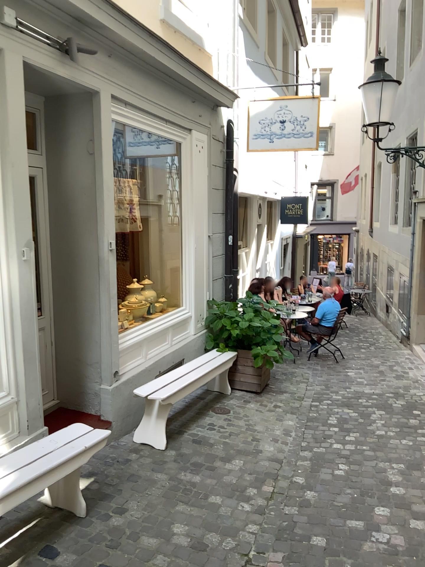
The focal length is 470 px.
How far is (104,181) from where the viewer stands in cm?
360

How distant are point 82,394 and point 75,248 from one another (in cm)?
121

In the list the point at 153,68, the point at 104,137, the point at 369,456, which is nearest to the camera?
the point at 104,137

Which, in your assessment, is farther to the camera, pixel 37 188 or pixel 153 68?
pixel 153 68

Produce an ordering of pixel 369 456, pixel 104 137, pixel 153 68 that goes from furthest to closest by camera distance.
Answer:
1. pixel 153 68
2. pixel 369 456
3. pixel 104 137

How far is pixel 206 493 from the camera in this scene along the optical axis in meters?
3.12

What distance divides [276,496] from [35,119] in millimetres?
3258

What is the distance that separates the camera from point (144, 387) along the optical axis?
3.84 m

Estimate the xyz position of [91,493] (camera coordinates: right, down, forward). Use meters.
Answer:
(-0.78, 1.34, 2.99)

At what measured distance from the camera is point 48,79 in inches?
131

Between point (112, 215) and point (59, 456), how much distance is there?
250cm

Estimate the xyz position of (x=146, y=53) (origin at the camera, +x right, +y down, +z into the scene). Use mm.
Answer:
(-531, -1802, 3732)

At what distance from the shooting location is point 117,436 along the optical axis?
3.84 m

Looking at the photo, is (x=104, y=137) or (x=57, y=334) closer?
(x=104, y=137)

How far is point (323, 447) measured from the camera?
3.99 meters

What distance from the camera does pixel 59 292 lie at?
3.89 meters

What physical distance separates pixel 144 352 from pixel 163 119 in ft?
7.20

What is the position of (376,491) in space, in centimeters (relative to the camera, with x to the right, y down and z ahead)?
(111, 143, 322)

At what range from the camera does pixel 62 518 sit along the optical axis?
270 cm

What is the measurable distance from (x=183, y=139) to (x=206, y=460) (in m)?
3.17

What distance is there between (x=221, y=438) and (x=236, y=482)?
769 mm

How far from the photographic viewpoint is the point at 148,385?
389cm
